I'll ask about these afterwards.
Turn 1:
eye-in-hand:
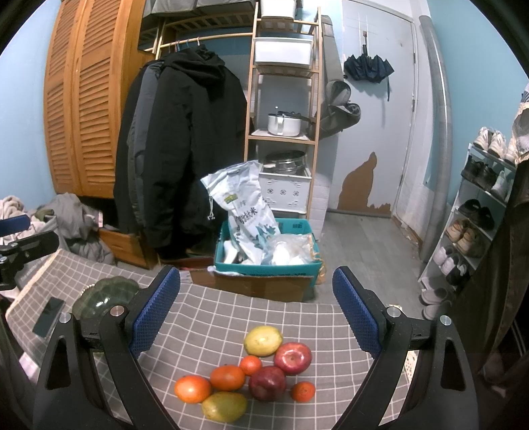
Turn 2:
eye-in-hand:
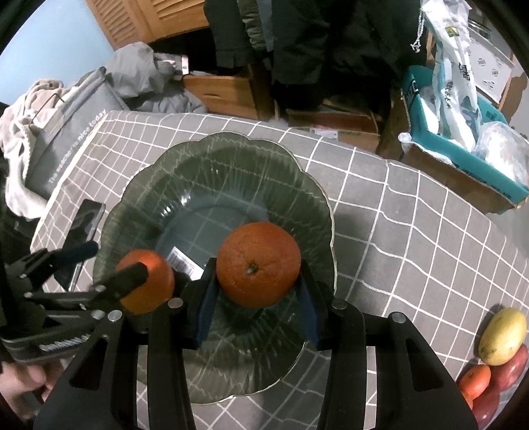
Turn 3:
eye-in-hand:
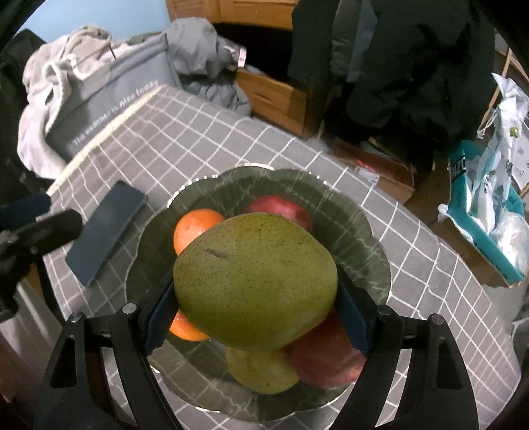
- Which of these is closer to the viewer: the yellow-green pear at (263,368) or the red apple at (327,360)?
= red apple
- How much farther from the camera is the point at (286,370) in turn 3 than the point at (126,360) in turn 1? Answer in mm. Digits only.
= 76
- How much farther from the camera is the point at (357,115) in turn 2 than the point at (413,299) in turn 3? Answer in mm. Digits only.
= 358
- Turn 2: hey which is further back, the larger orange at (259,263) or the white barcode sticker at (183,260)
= white barcode sticker
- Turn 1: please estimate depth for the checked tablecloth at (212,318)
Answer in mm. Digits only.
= 435
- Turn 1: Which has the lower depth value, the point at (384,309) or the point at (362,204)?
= point at (384,309)
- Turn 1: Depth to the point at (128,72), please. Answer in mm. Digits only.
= 565
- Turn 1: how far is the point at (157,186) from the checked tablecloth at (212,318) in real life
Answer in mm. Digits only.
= 453
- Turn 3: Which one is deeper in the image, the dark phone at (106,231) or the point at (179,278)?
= dark phone at (106,231)
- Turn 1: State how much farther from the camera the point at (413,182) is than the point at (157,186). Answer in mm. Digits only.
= 825
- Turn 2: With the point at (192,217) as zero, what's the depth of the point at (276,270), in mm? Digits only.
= -133
